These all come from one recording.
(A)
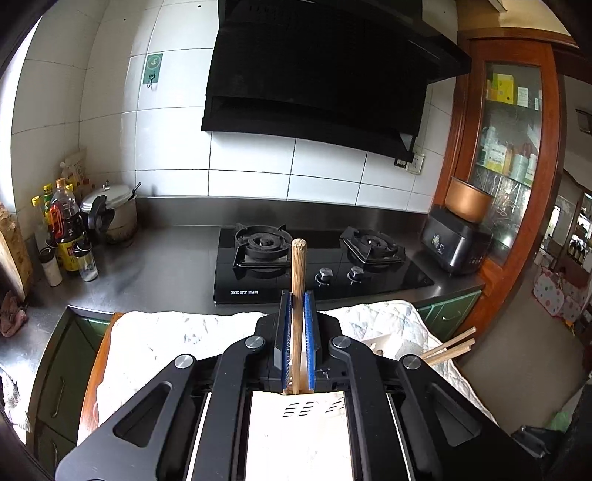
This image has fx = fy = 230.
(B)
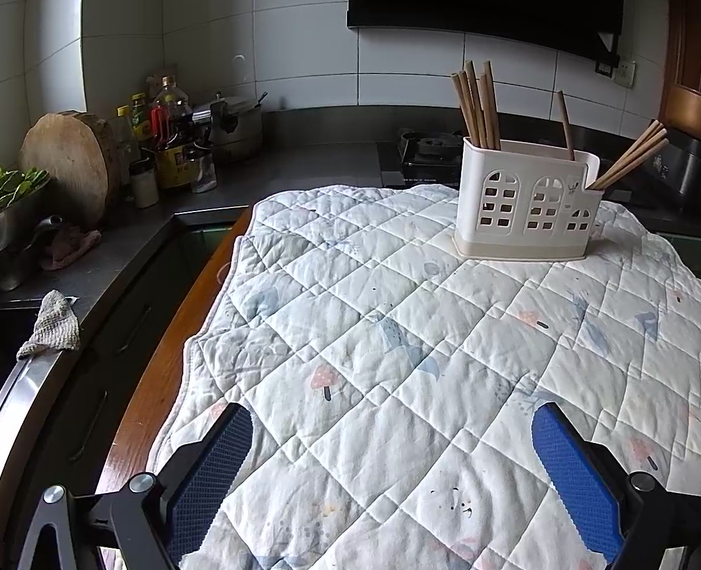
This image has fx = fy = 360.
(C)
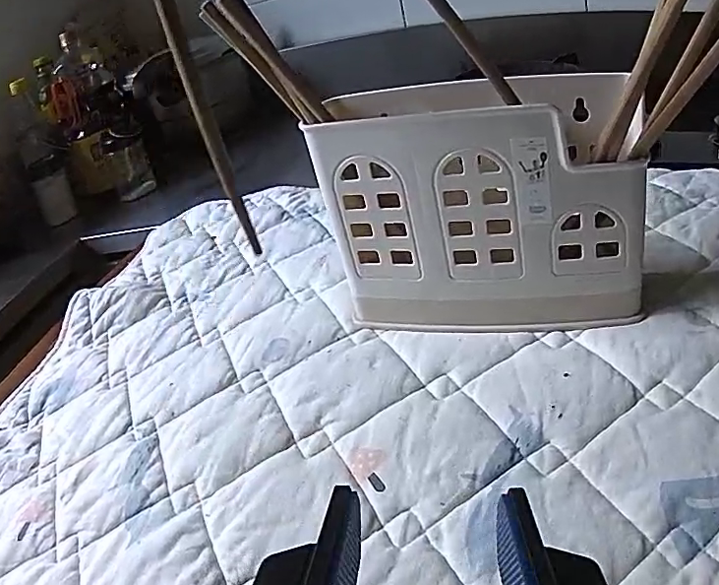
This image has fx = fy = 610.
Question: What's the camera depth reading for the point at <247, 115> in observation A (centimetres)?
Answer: 68.9 cm

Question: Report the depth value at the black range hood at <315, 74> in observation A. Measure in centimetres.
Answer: 64.0 cm

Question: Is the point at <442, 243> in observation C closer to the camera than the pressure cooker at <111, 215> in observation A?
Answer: yes

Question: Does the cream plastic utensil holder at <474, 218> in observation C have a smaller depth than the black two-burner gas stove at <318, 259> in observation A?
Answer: yes

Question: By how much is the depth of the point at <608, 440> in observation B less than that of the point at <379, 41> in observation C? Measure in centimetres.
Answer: 84.2 cm

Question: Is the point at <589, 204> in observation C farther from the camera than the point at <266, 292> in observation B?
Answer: no

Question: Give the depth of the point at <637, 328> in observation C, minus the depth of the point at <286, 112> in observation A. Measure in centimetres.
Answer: -37.6 cm

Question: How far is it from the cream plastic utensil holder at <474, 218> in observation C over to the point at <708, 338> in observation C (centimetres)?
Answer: 15.6 cm

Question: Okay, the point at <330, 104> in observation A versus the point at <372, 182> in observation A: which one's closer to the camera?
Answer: the point at <330, 104> in observation A

